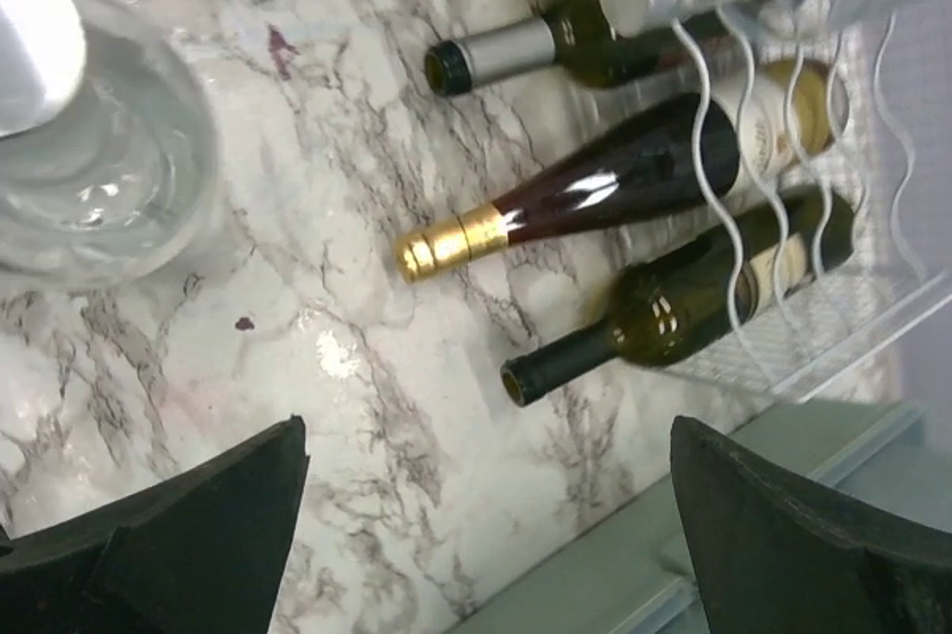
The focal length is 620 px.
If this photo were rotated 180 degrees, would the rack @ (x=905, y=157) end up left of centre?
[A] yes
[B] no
[A] yes

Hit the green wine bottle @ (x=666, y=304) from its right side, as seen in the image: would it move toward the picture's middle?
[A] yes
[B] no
[A] yes

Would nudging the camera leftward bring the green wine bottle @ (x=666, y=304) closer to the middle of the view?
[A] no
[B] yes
[A] no

